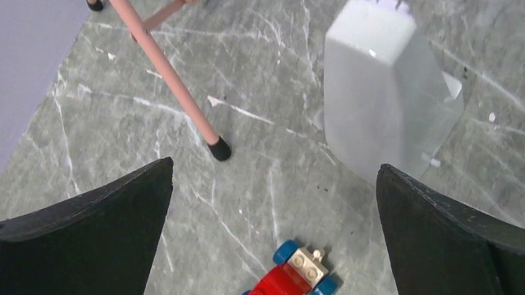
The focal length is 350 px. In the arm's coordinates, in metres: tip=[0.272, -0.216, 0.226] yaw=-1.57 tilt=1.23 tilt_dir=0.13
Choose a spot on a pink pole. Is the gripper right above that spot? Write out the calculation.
Pink pole: pixel (139, 32)
Spot straight below the gripper: (354, 211)
Gap right in the image ~ -0.155 m
Gap up in the image ~ 0.140 m
Image right, in the arm's axes = (cos(yaw), sin(yaw)) = (cos(-1.57), sin(-1.57)) = (0.001, -1.000)
Image up, in the arm's axes = (-sin(yaw), cos(yaw)) = (1.000, 0.001)
Move = gap right * image right + gap up * image up = -0.155 * (0.001, -1.000) + 0.140 * (1.000, 0.001) = (0.140, 0.155) m
Target = tip + move = (0.272, -0.216) + (0.140, 0.155) = (0.412, -0.061) m
Length of the move = sqrt(0.140**2 + 0.155**2) = 0.209 m
Lined up (within 0.02 m)? 0.209 >= 0.02, so no
